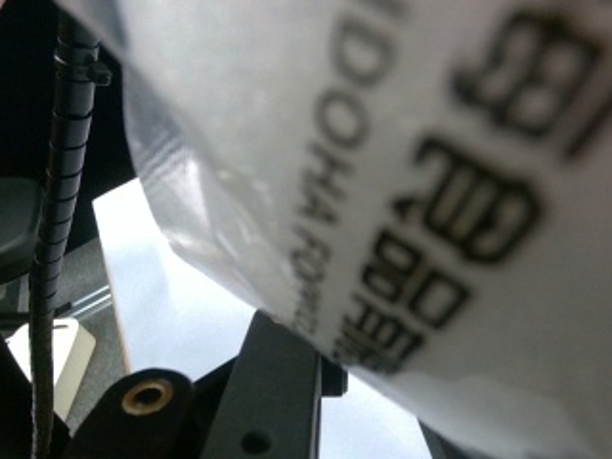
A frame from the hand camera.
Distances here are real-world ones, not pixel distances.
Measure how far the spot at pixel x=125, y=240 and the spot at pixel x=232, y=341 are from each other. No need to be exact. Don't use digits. Fifteen centimetres
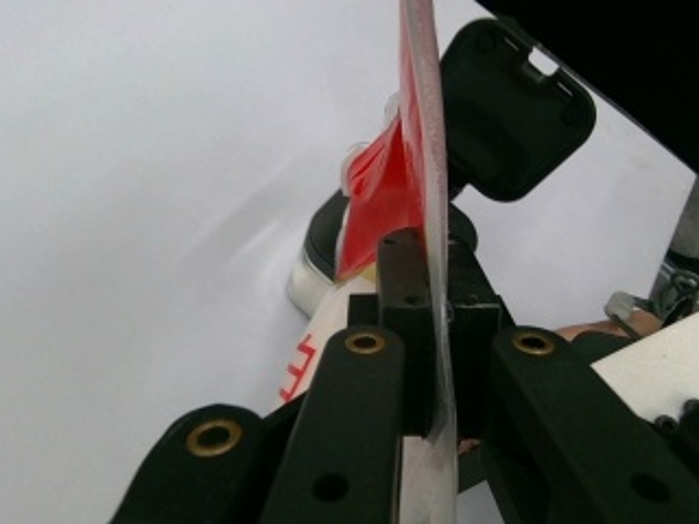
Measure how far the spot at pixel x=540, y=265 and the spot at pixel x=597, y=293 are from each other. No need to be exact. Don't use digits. Five centimetres
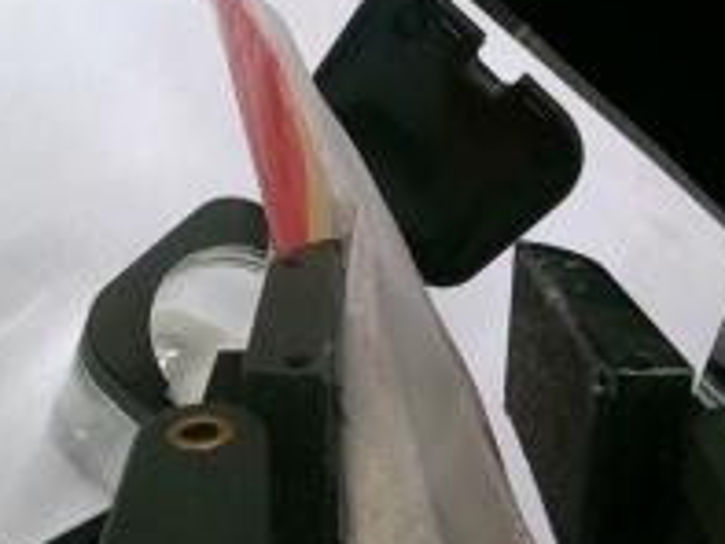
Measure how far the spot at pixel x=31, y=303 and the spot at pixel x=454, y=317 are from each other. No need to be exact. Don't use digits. Eighteen centimetres
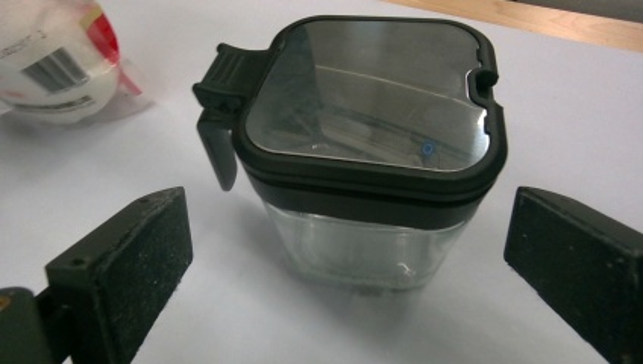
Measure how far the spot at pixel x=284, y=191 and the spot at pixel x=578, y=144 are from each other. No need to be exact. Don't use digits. Eighteen centimetres
